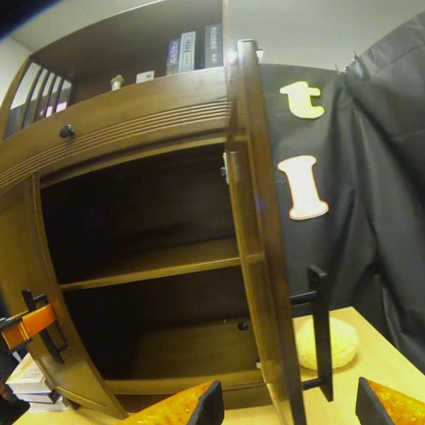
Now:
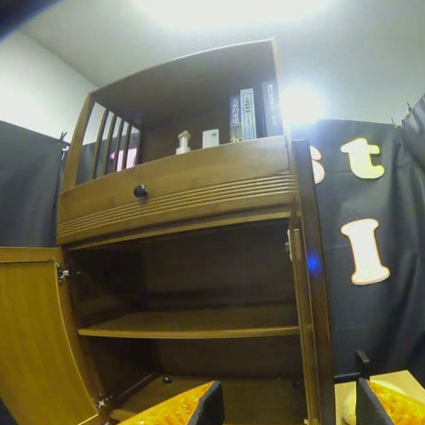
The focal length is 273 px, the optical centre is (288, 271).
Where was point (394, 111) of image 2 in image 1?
[339, 59]
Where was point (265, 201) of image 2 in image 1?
[199, 127]
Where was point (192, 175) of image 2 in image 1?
[122, 110]
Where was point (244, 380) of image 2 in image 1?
[188, 326]
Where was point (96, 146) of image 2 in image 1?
[25, 106]
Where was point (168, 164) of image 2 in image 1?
[97, 103]
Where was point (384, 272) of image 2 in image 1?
[323, 207]
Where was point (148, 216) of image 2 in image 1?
[73, 156]
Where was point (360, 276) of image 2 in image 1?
[298, 211]
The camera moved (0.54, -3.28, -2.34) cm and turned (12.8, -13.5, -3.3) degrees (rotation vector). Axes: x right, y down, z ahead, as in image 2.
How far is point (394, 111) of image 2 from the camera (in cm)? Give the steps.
Match in image 1: (339, 59)
Lens distortion: too large to triangulate
Estimated depth ≈ 122.6 cm
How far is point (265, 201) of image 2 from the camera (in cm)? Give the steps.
Match in image 1: (199, 127)
Lens distortion: too large to triangulate
Estimated depth ≈ 42.4 cm
